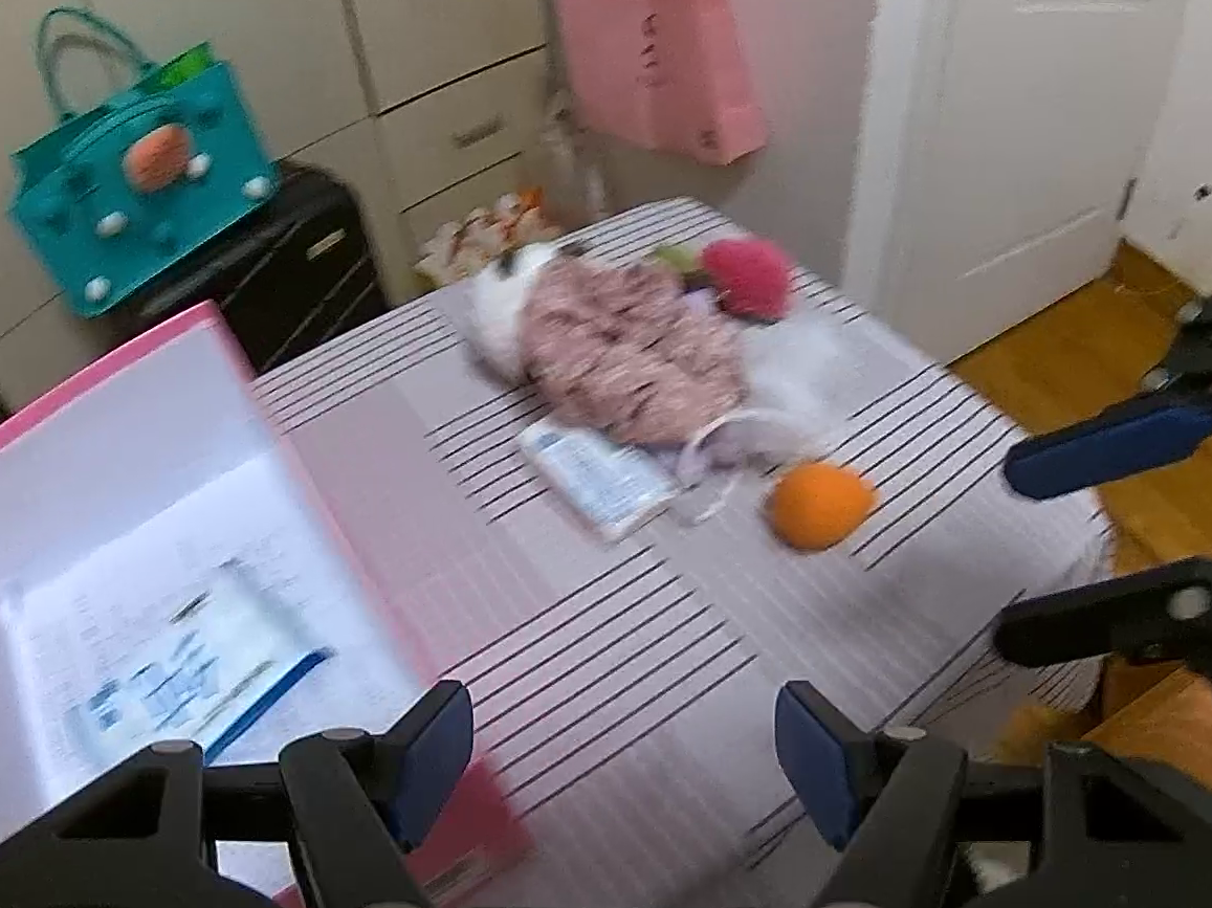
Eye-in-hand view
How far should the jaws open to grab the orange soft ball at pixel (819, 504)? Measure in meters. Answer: It measures about 0.041 m.
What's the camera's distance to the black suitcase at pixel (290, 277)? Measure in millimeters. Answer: Approximately 864 mm.
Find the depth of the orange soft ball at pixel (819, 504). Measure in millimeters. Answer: That's 340 mm.
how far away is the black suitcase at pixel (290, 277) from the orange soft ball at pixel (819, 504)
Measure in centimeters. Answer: Looks like 76.9 cm.
